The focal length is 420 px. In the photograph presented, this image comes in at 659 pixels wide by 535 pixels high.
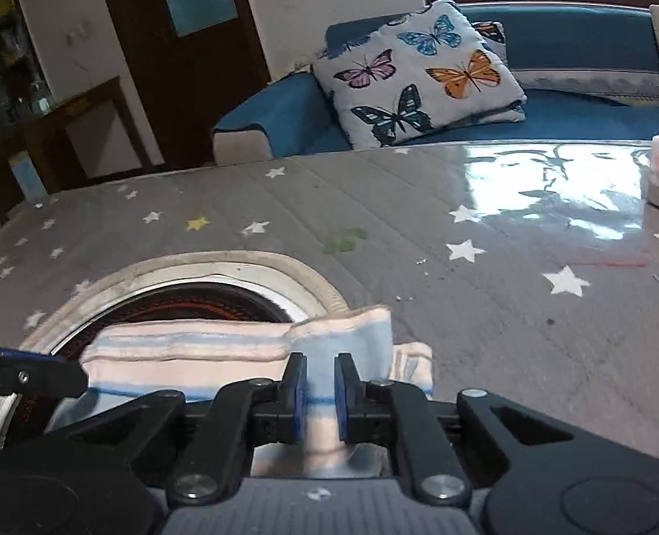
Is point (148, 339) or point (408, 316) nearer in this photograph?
point (148, 339)

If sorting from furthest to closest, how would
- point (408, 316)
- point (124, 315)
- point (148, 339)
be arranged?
point (124, 315)
point (408, 316)
point (148, 339)

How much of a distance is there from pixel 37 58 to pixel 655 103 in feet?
11.66

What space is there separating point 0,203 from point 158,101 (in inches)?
53.31

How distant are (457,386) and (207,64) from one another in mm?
2398

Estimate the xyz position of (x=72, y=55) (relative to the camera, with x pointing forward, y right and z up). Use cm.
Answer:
(207.8, -164.0, 135.8)

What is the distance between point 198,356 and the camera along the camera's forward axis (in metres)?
0.18

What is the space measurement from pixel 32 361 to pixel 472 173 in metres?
0.35

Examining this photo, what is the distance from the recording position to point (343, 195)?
37.1 cm

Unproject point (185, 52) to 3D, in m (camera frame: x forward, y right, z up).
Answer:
(2.122, -0.836, 1.251)

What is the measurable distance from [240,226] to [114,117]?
2.49m

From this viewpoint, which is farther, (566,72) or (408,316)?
(566,72)

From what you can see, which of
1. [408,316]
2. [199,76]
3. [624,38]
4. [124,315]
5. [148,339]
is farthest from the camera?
[199,76]

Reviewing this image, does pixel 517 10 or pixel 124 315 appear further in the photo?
pixel 517 10

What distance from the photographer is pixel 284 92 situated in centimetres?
134.3

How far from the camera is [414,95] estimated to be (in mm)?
1244

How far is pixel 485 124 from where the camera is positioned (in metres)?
1.25

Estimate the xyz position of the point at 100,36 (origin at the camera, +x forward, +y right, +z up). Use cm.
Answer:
(196.1, -135.9, 137.9)

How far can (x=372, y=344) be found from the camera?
16.2 cm

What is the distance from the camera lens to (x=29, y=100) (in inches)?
76.78

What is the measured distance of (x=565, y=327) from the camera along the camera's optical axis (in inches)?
7.82

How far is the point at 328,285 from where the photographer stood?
27.5 centimetres

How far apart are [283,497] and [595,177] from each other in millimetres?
358
